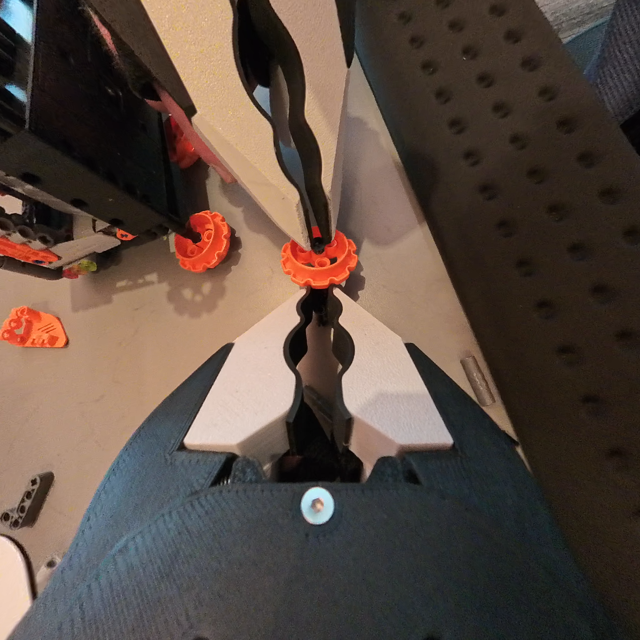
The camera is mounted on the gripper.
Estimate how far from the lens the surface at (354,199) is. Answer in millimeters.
about 169 millimeters
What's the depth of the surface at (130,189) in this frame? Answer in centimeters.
about 12.4 centimeters
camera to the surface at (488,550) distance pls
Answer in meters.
about 0.044 meters
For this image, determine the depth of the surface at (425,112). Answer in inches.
about 6.0 inches
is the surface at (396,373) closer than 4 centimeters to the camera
no
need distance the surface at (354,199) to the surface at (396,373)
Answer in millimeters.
about 127 millimeters
